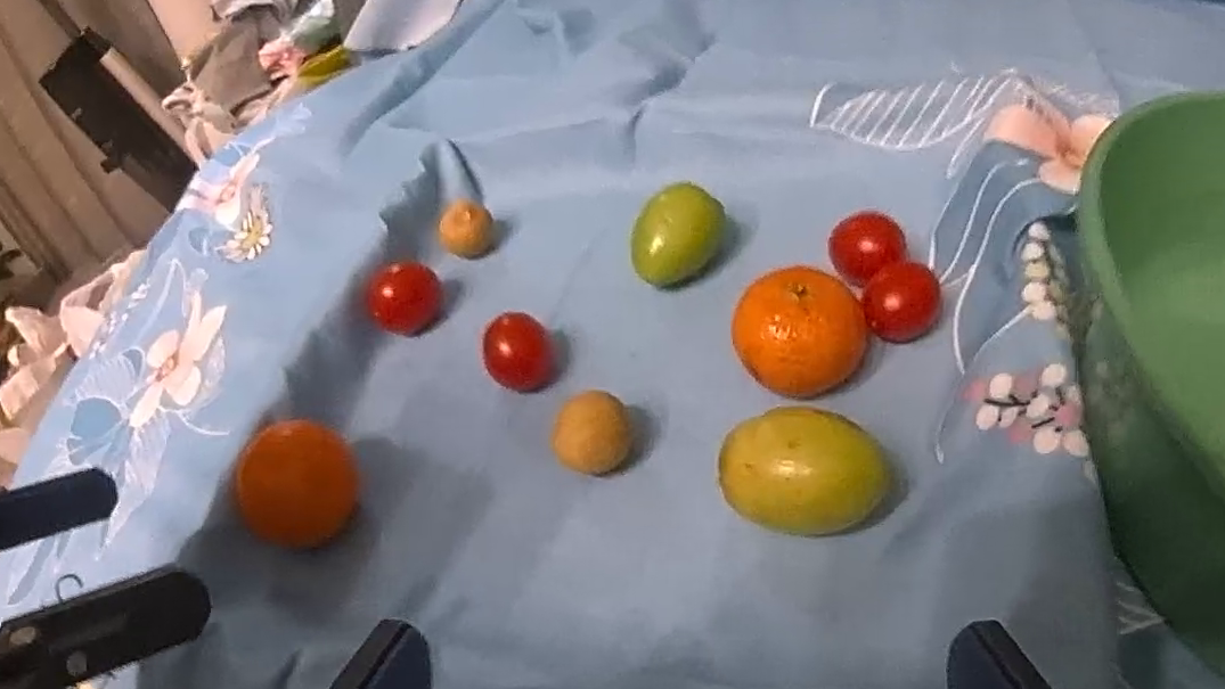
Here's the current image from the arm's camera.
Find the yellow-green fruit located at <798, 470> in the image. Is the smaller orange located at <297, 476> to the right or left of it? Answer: left
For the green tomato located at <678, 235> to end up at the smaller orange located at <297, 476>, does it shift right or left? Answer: left
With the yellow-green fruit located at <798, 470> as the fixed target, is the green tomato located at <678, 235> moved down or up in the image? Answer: down
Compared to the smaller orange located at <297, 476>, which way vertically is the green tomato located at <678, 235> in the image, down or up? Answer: up
